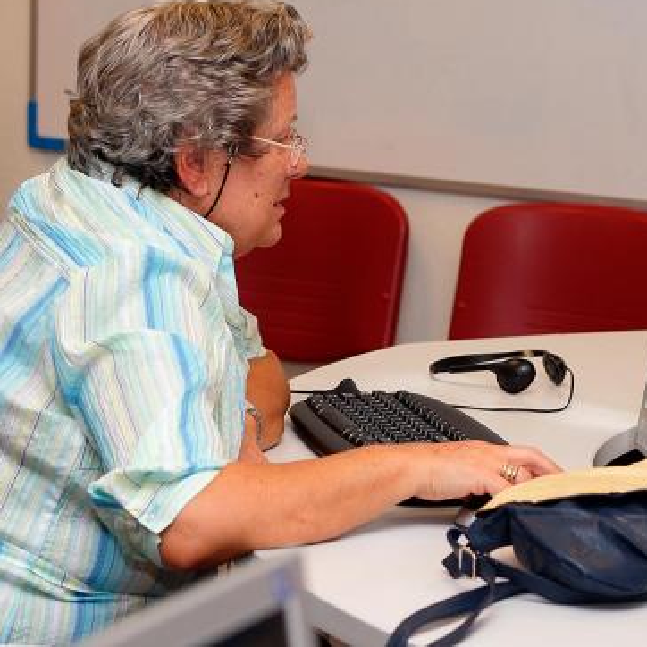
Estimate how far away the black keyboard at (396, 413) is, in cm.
209.4
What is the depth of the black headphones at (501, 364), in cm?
247.0
